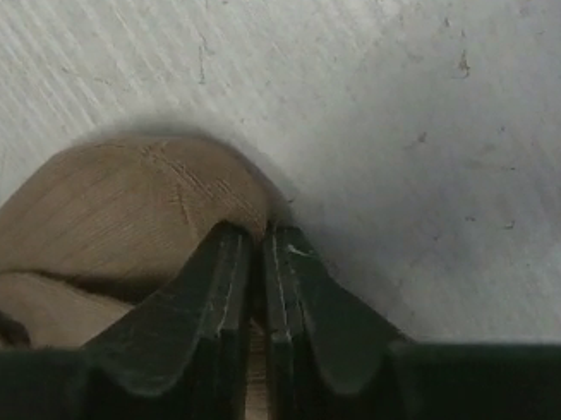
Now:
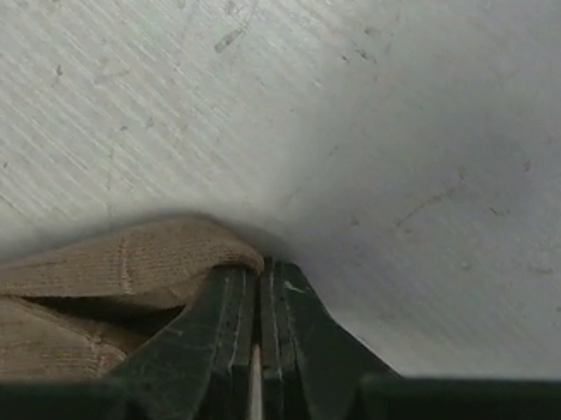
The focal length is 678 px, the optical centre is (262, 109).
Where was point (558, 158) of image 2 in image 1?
out of view
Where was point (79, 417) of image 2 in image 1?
on the gripper
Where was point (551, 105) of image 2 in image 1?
out of view
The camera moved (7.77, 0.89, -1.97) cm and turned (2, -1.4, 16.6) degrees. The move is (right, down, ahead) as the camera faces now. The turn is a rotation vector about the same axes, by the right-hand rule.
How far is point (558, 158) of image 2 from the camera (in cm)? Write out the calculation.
In image 1: out of view, so can't triangulate
Depth by eye ~ 11.9 cm
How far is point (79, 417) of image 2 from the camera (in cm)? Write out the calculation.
In image 1: it moves with the camera, so can't triangulate
Depth by eye ~ 3.2 cm
